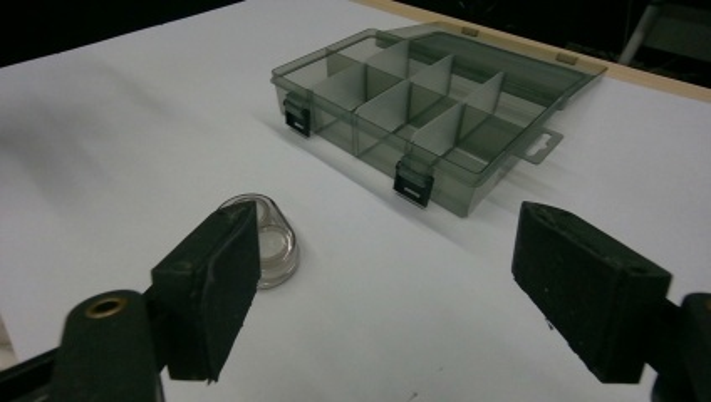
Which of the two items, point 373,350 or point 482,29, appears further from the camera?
point 482,29

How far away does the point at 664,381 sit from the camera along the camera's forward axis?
0.06 meters

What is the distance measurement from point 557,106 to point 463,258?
0.15m

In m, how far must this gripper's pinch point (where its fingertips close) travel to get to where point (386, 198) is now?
0.14

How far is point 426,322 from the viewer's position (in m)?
0.19

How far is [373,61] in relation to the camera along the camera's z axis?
322 mm

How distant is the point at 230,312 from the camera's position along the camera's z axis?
0.07 meters

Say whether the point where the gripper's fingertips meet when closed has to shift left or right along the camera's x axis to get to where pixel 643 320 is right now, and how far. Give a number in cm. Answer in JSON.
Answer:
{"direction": "right", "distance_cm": 4.3}

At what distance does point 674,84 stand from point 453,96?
231mm

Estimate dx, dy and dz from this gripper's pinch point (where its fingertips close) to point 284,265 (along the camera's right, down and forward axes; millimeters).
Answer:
(-47, 29, 87)

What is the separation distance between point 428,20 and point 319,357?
1.511 feet

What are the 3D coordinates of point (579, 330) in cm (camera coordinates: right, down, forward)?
(4.6, 2.7, 7.4)

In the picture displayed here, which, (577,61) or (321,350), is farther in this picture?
(577,61)

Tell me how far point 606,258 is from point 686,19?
1725 millimetres

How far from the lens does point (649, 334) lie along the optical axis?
0.216ft

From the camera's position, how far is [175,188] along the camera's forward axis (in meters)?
0.27

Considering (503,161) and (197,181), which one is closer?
(503,161)

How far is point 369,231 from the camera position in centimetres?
23.5

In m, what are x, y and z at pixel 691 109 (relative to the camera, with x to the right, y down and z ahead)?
(0.308, -0.083, 0.331)

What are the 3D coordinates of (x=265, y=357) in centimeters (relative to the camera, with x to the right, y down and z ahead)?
(-4.4, 7.8, 17.9)

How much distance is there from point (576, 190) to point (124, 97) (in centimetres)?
40.8

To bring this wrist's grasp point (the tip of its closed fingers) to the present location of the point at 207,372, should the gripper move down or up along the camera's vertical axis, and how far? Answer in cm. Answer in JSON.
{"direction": "down", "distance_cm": 2.5}

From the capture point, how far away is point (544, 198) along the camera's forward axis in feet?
0.83

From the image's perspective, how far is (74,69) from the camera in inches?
15.71

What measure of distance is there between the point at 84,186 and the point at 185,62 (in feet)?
0.67

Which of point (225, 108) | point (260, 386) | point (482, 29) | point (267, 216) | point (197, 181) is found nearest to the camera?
point (260, 386)

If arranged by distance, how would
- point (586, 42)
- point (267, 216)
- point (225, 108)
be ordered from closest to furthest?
point (267, 216) < point (225, 108) < point (586, 42)
